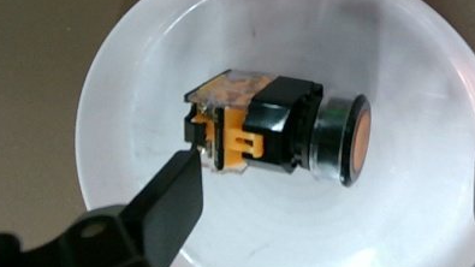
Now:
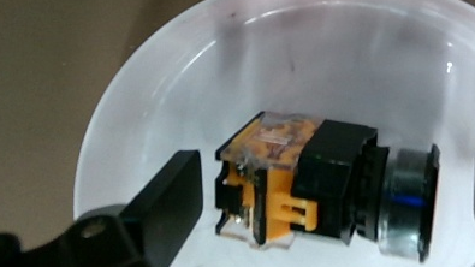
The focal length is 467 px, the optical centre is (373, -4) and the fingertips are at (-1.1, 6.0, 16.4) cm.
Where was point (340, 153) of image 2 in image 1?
[284, 99]
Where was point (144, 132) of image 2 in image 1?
[133, 85]
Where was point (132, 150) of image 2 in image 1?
[123, 100]
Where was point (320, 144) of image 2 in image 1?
[269, 93]
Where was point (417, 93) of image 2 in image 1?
[356, 55]
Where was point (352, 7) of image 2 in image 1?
out of view
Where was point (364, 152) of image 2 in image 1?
[306, 99]
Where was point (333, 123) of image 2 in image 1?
[285, 78]
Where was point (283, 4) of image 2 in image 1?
out of view
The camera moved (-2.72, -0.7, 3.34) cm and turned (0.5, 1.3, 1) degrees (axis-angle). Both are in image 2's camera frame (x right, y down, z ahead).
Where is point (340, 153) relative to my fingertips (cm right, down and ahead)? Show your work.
Same point in image 1: (284, 99)
Lens distortion: small
Without the rotation = (284, 99) rotated by (-0.5, -1.3, -1) degrees = (275, 105)
Disparity in x = 275 - 340 = -65 px
Pixels from centre = 275 - 373 = -98 px
Depth = (focal length * move right - pixels from centre * move ahead) / disparity = (467 * (-2.72) - (-98) * 3.34) / (-65) = (-1270.24 - (-327.32)) / (-65) = -942.92 / (-65) = 14.5 cm
Right of the camera = (x - centre x) * depth / focal length = (340 - 373) * 14.5 / 467 = -1.0 cm
Down from the camera = (y - centre y) * depth / focal length = (153 - (-4)) * 14.5 / 467 = 4.9 cm
From the fingertips = (right, down, depth) - fingertips = (-1.0, 4.9, 14.5) - (-1.1, 6.0, 16.4) = (0.1, -1.1, -1.9) cm
Is that point where the fingertips would close? maybe
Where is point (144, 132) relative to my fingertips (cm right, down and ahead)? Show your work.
Same point in image 1: (133, 85)
Lens distortion: small
Without the rotation = (133, 85) rotated by (-0.5, -1.3, -1) degrees = (121, 95)
Disparity in y = 95 - 132 = -37 px
Pixels from centre = 95 - (-4) = 99 px
Depth = (focal length * move down - pixels from centre * move ahead) / disparity = (467 * (-0.7) - 99 * 3.34) / (-37) = (-326.9 - 330.66) / (-37) = -657.56 / (-37) = 17.8 cm
Right of the camera = (x - centre x) * depth / focal length = (144 - 373) * 17.8 / 467 = -8.7 cm
Down from the camera = (y - centre y) * depth / focal length = (132 - (-4)) * 17.8 / 467 = 5.2 cm
From the fingertips = (right, down, depth) - fingertips = (-8.7, 5.2, 17.8) - (-1.1, 6.0, 16.4) = (-7.6, -0.8, 1.4) cm
Is that point where the fingertips would close? no
